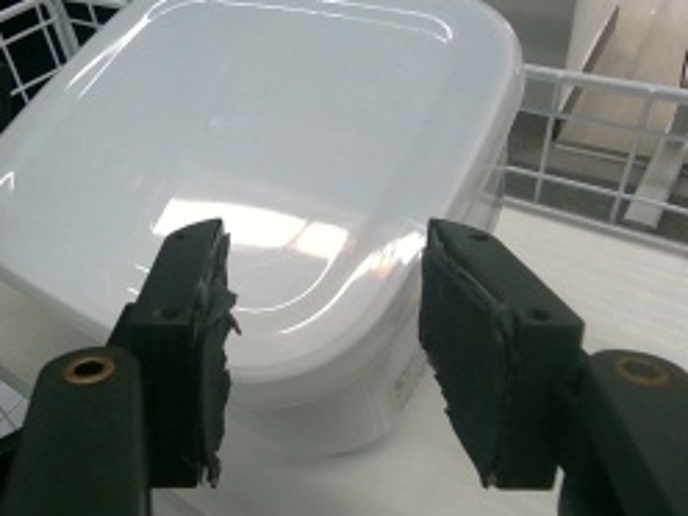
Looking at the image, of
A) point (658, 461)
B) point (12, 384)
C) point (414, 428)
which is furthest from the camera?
point (12, 384)

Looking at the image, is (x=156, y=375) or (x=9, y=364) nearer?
(x=156, y=375)

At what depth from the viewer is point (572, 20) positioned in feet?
4.69

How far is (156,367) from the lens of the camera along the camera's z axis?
0.07 meters

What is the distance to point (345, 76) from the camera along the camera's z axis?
7.12 inches

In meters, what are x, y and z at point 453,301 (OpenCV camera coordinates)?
(0.015, 0.006, 0.089)

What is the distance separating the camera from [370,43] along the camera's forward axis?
0.18 metres

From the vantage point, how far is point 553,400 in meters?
0.07

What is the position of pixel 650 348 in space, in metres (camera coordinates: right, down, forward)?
(0.086, 0.025, 0.183)

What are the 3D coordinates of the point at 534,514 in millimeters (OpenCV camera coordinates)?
(43, 59, 148)

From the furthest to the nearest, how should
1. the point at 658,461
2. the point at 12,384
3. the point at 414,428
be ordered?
the point at 12,384, the point at 414,428, the point at 658,461

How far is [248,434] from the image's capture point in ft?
0.54

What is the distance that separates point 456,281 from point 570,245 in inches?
5.46

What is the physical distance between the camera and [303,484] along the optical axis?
0.15m

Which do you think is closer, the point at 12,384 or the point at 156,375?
the point at 156,375

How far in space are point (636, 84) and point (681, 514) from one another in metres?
0.17

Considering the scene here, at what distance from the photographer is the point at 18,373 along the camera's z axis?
18.1 cm

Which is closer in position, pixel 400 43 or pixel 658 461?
pixel 658 461

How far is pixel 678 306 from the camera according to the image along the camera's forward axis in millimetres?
192

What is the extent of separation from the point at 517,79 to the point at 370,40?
0.05 m

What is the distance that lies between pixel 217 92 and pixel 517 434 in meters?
0.15

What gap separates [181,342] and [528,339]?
0.04 m

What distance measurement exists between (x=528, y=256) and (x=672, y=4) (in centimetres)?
242.6
